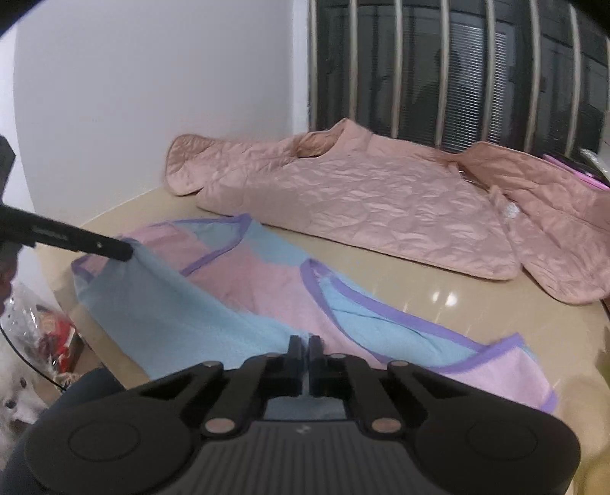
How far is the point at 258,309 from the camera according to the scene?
23.9cm

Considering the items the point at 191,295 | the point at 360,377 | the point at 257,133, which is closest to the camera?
the point at 360,377

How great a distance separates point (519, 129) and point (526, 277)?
0.591 m

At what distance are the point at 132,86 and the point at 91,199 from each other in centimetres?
25.3

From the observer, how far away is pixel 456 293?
0.264 meters

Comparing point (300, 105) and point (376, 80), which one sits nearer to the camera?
point (376, 80)

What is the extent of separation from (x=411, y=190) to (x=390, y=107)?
0.413m

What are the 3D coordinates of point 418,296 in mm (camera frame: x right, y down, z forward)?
(107, 19, 262)

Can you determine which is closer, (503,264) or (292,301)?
(292,301)

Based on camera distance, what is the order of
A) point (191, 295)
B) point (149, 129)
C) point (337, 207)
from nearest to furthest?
point (191, 295)
point (337, 207)
point (149, 129)

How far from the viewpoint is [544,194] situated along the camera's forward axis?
15.89 inches

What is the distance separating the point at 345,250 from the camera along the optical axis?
0.327 metres

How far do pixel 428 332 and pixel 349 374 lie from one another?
0.523 feet

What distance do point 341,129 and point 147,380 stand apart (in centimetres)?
76.6

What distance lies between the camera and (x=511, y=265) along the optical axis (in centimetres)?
28.4

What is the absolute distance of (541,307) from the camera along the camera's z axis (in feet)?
0.785

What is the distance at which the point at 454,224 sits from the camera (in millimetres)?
380

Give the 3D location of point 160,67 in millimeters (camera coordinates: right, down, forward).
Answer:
(-327, -466, 443)

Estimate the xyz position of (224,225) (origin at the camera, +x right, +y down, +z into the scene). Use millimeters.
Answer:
(-112, -70, 373)

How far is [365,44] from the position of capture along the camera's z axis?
0.628 m

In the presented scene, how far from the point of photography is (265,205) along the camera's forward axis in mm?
422

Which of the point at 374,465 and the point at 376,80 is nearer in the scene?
the point at 374,465

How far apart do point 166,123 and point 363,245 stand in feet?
1.763
